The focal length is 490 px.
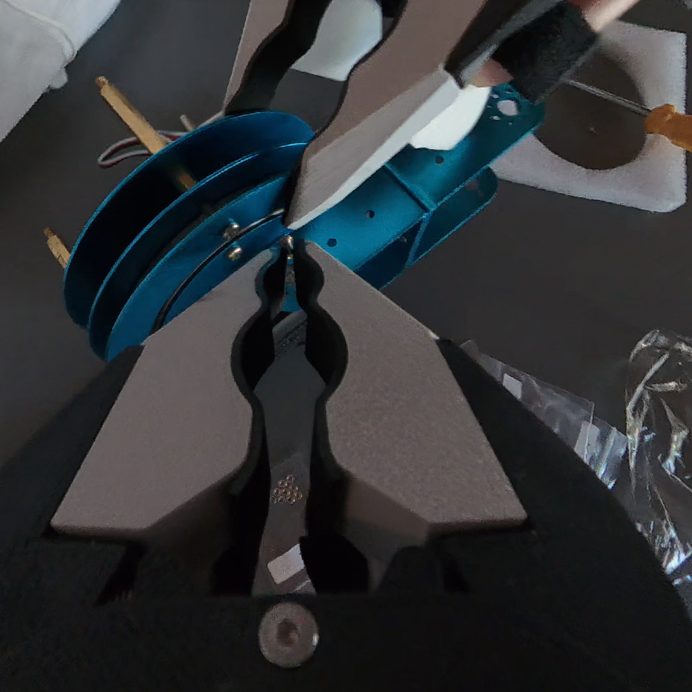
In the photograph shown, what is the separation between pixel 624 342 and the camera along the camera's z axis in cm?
28.6

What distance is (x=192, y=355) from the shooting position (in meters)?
0.091

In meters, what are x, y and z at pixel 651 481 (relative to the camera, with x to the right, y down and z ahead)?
(0.151, 0.064, 0.276)

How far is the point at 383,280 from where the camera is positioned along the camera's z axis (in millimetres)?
222

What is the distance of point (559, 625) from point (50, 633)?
54 mm

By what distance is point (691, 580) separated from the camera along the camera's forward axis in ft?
0.894

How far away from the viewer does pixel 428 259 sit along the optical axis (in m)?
0.274

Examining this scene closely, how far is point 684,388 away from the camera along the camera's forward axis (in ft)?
0.937

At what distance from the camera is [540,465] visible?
7.8 centimetres

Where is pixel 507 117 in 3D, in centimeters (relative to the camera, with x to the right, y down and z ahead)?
(5.8, -8.6, 17.9)

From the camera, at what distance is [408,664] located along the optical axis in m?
0.053

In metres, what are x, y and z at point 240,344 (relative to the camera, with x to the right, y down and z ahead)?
(-0.021, -0.001, 0.095)

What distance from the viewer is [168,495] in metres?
0.069
